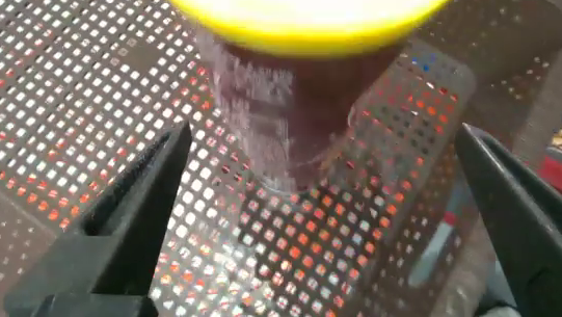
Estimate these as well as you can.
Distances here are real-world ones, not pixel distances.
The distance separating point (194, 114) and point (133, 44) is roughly 0.08 m.
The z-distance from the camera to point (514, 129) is 0.19 m.
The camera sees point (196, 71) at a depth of 0.28 m.
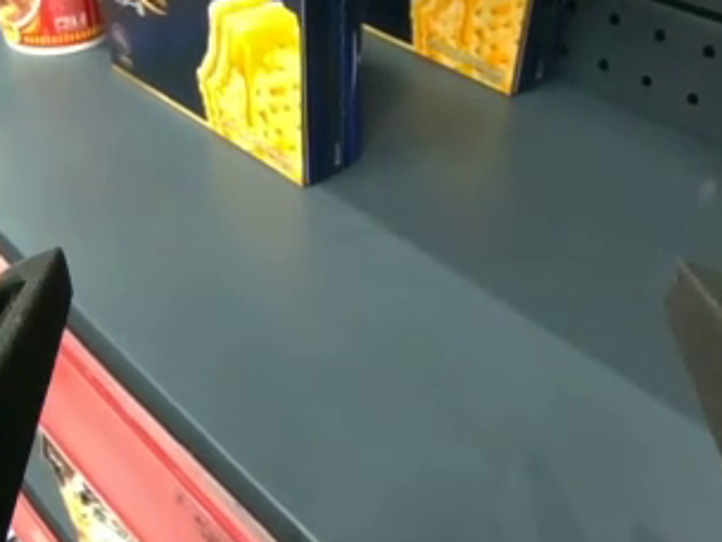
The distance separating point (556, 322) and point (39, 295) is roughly 0.22 m.
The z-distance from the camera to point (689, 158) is 0.38 m.
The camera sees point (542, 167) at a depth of 0.37 m.
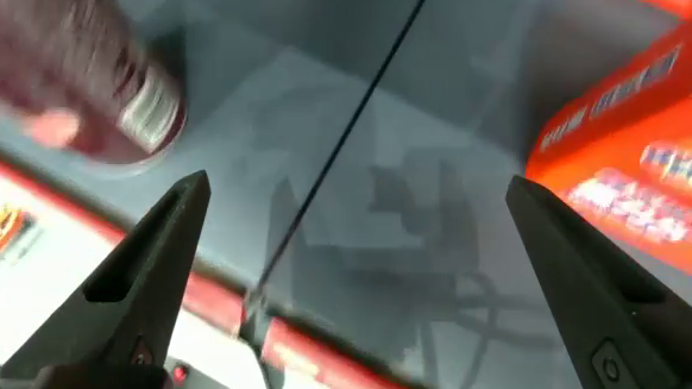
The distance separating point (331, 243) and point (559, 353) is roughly 0.12 m.
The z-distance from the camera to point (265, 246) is 0.19 m.
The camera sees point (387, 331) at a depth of 0.18 m.
